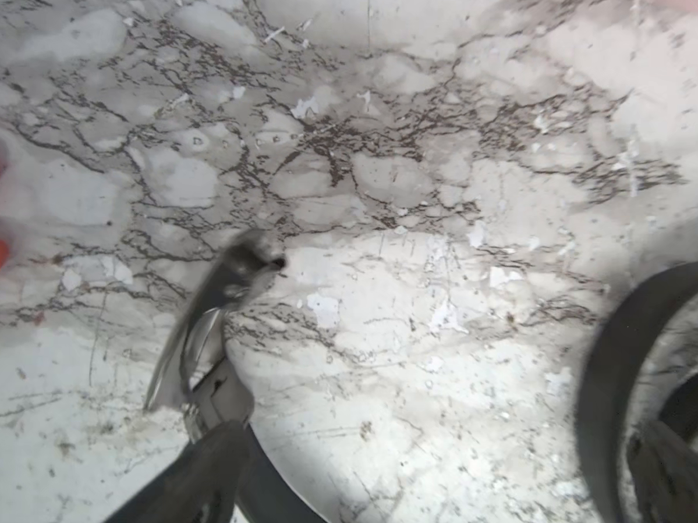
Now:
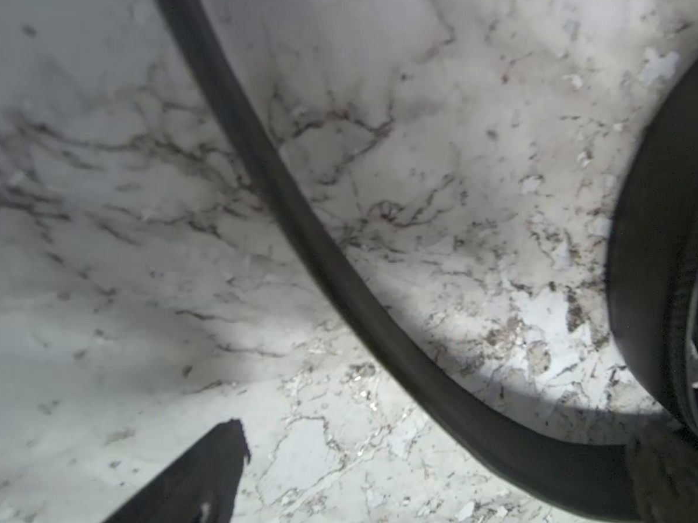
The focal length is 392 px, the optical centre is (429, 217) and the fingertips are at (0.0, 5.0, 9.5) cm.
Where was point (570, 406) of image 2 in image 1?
out of view
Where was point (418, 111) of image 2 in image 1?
[415, 477]
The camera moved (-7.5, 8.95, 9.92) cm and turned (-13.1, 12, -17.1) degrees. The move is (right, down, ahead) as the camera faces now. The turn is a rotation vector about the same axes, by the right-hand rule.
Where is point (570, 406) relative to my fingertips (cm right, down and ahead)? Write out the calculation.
In image 1: out of view, so can't triangulate
Depth ≈ 16.4 cm
Right of the camera ≈ 5.9 cm
Down from the camera ≈ 7.4 cm
From the fingertips = (right, down, depth) - fingertips = (5.9, 7.4, 16.4) - (0.0, 5.0, 9.5) = (5.9, 2.4, 6.9) cm
Between the fingers? no
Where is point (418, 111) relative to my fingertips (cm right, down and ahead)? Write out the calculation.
In image 1: (415, 477)
Lens distortion: small, but non-square pixels can throw off triangulation
Depth ≈ 10.9 cm
Right of the camera = (x - centre x) · depth / focal length = (418 - 429) · 10.9 / 392 = -0.3 cm
Down from the camera = (y - centre y) · depth / focal length = (111 - 217) · 10.9 / 392 = -2.9 cm
From the fingertips = (right, down, depth) - fingertips = (-0.3, -2.9, 10.9) - (0.0, 5.0, 9.5) = (-0.3, -7.9, 1.4) cm
Between the fingers? no
